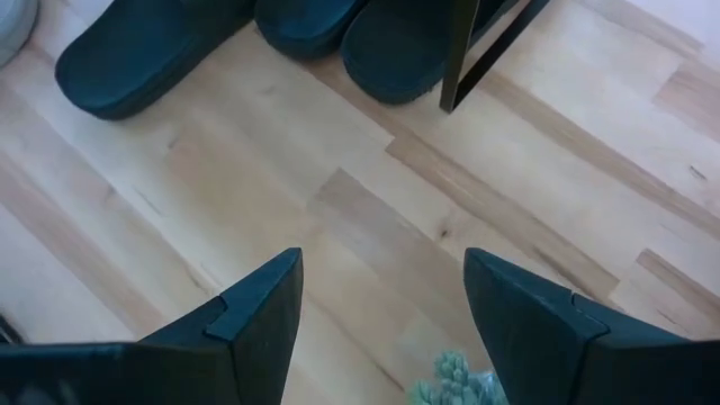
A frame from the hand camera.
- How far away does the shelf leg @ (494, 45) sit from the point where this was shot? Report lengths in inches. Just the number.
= 11.0
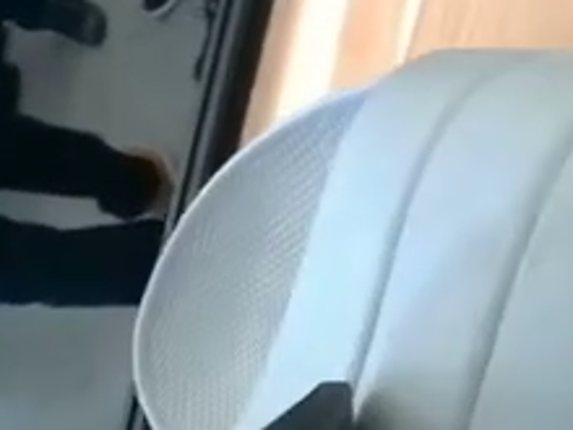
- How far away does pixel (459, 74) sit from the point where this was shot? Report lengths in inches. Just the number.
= 4.4
